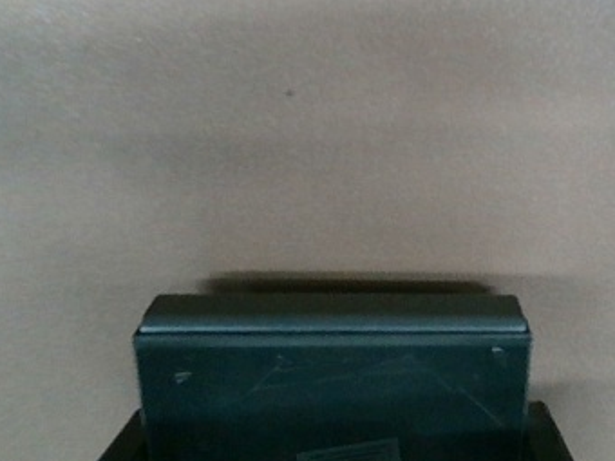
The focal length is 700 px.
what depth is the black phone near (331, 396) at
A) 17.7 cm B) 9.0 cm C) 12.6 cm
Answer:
C
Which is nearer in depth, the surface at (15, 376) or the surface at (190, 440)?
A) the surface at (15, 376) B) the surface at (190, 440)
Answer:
B
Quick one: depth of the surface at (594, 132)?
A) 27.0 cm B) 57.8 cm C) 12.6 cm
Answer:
C
